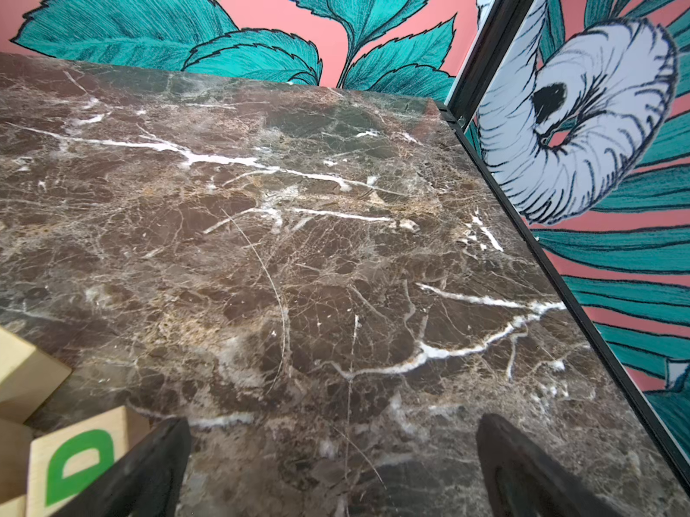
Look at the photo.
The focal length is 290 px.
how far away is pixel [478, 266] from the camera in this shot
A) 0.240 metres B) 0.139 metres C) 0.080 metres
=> A) 0.240 metres
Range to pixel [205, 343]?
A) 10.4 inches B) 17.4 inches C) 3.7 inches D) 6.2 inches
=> D) 6.2 inches
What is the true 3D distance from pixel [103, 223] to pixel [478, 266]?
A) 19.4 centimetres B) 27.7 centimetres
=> B) 27.7 centimetres
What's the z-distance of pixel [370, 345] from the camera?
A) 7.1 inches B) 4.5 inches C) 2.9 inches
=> A) 7.1 inches
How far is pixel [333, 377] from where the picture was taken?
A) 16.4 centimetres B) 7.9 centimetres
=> A) 16.4 centimetres
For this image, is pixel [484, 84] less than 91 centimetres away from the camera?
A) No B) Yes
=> B) Yes
